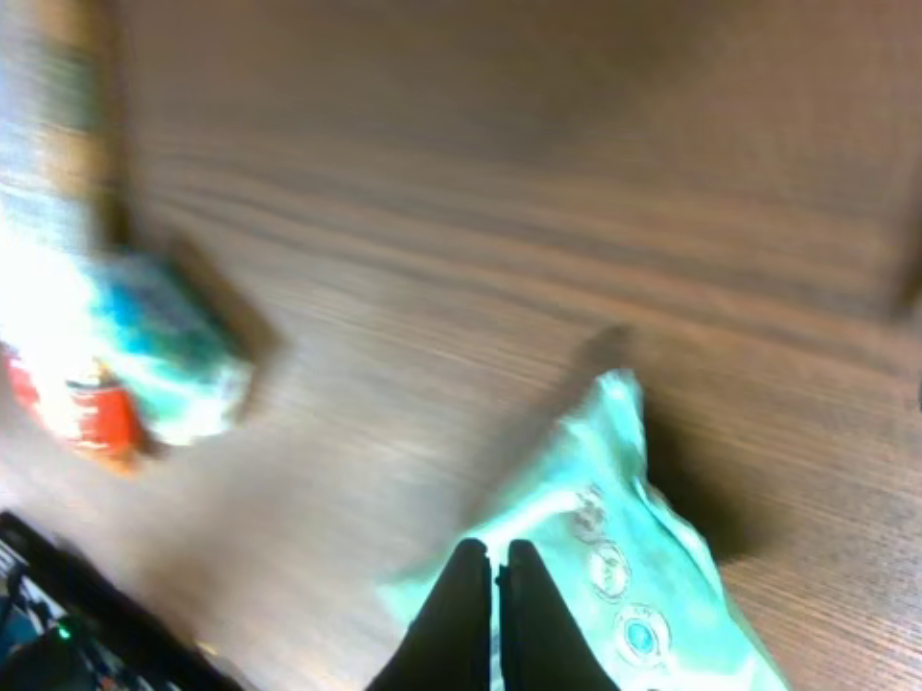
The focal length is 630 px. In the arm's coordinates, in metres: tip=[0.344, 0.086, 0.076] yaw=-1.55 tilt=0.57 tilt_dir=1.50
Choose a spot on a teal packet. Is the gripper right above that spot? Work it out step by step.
Teal packet: pixel (671, 636)
Spot straight below the gripper: (648, 398)
Gap right in the picture ≈ 0.018 m
Gap up in the picture ≈ -0.045 m
Picture right, in the arm's axes = (cos(yaw), sin(yaw)) = (cos(-1.55), sin(-1.55)) = (0.021, -1.000)
Picture up, in the arm's axes = (-sin(yaw), cos(yaw)) = (1.000, 0.021)
Move = gap right · picture right + gap up · picture up = 0.018 · (0.021, -1.000) + (-0.045) · (1.000, 0.021) = (-0.045, -0.019) m
New position = tip + move = (0.344, 0.086) + (-0.045, -0.019) = (0.299, 0.067) m
Length of the move = √((-0.045)² + (-0.019)²) = 0.049 m
Lined up (within 0.02 m)? 0.049 ≥ 0.02, so no
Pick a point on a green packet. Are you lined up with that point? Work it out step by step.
Green packet: pixel (162, 344)
Spot straight below the gripper: (648, 398)
Gap right in the picture ≈ -0.197 m
Gap up in the picture ≈ -0.025 m (measured in the arm's xy plane; from this camera angle, the point appears above the landing spot)
Picture right, in the arm's axes = (cos(yaw), sin(yaw)) = (cos(-1.55), sin(-1.55)) = (0.021, -1.000)
Picture up, in the arm's axes = (-sin(yaw), cos(yaw)) = (1.000, 0.021)
Move = gap right · picture right + gap up · picture up = -0.197 · (0.021, -1.000) + (-0.025) · (1.000, 0.021) = (-0.029, 0.196) m
New position = tip + move = (0.344, 0.086) + (-0.029, 0.196) = (0.315, 0.282) m
Length of the move = √((-0.029)² + 0.196²) = 0.198 m
Lined up (within 0.02 m)? 0.198 ≥ 0.02, so no
